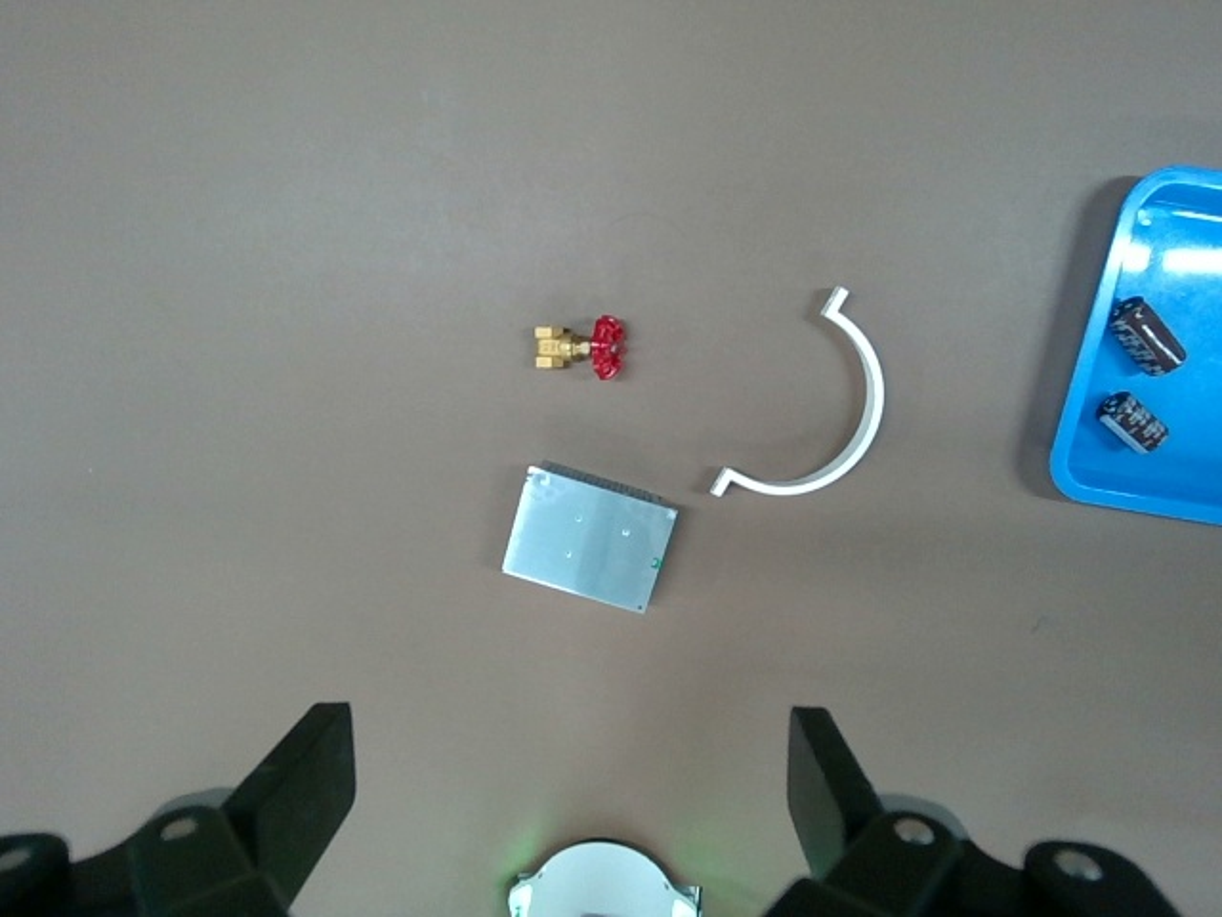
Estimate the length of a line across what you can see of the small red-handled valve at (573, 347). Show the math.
Real size ≈ 7.3 cm
Edge pixels: (537, 347), (625, 347)
Apparent size = 625 - 537 = 88 px
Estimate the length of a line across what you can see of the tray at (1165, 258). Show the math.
Real size ≈ 25.4 cm
Edge pixels: (1136, 188), (1136, 511)
Apparent size = 511 - 188 = 323 px
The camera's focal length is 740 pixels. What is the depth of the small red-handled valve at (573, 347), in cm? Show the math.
Distance from the camera = focal length * real size / apparent size = 740 * 7.3 / 88 = 61.4 cm
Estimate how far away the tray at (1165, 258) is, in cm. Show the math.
Distance from the camera = focal length * real size / apparent size = 740 * 25.4 / 323 = 58.2 cm
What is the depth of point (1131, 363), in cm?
60.6
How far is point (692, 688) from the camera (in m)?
0.693
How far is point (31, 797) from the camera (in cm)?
76.2
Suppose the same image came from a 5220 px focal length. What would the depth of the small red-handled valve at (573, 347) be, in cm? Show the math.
Distance from the camera = focal length * real size / apparent size = 5220 * 7.3 / 88 = 433.0 cm
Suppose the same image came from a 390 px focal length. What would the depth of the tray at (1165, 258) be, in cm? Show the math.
Distance from the camera = focal length * real size / apparent size = 390 * 25.4 / 323 = 30.7 cm
